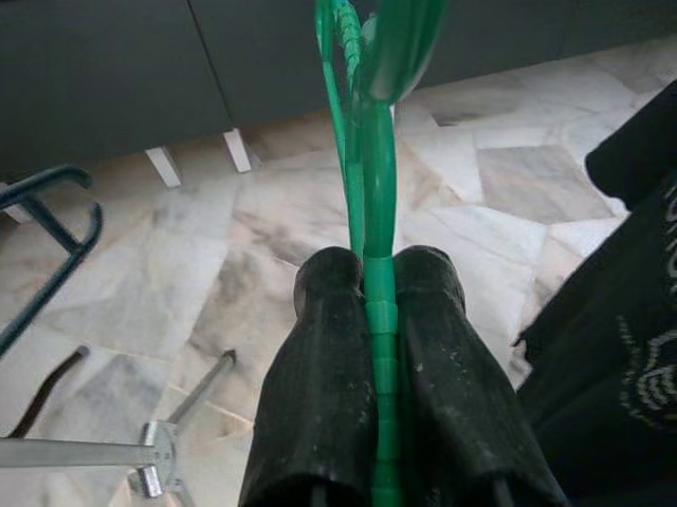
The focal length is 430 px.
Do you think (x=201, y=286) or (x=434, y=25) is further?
(x=201, y=286)

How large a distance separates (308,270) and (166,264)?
3.329 ft

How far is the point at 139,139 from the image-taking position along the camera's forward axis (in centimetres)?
90.4

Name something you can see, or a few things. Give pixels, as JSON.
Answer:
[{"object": "green hanger", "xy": [372, 158]}]

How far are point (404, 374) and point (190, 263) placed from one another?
1017mm

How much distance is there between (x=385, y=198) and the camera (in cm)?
7.9

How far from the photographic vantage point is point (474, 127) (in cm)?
118.3

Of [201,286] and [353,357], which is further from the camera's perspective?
[201,286]

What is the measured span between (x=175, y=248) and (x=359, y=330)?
1058mm

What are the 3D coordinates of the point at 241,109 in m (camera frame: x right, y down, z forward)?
(-0.205, -0.312, 0.897)

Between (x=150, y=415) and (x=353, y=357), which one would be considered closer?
(x=353, y=357)

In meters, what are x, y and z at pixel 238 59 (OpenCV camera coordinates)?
(-0.195, -0.383, 0.822)

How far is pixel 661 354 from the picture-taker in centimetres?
30.0

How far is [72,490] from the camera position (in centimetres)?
75.6

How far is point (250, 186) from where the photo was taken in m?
1.141

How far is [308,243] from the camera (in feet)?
3.349

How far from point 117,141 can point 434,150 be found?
774 millimetres

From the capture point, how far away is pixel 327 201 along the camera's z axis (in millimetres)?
1089
